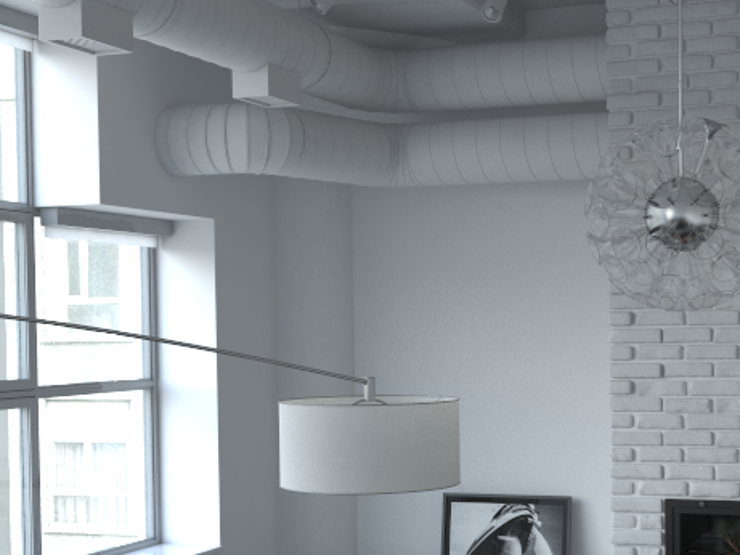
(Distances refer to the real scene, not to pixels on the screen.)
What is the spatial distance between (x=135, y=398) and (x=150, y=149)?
3534 cm

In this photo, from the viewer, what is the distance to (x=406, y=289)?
24.5 ft

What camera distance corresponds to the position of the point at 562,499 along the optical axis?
277 inches

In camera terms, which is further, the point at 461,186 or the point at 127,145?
the point at 461,186

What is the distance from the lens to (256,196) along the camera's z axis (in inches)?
288

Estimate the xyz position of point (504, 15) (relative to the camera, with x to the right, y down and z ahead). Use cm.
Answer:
(65, -126, 694)

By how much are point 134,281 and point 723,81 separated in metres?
36.5

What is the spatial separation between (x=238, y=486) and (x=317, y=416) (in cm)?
391

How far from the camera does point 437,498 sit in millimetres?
7368

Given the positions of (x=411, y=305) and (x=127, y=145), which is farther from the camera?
(x=411, y=305)

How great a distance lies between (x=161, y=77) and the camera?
21.4 feet

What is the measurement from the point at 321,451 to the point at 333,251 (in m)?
4.30

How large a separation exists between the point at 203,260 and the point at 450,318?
1.32 metres

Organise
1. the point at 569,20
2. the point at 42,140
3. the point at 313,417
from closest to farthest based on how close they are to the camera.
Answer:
the point at 313,417 < the point at 42,140 < the point at 569,20

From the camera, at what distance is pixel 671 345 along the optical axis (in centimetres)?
631

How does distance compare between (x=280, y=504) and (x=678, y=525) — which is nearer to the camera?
(x=678, y=525)

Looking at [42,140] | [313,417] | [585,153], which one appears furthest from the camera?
[585,153]

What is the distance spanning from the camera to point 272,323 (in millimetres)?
7417

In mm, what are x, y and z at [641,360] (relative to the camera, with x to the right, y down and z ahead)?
(1229, 373, 6372)

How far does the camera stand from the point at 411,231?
7466 mm

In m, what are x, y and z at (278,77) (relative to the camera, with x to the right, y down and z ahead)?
(-0.37, -0.83, 6.05)

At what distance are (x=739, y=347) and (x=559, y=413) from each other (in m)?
1.21

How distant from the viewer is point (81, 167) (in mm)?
6098
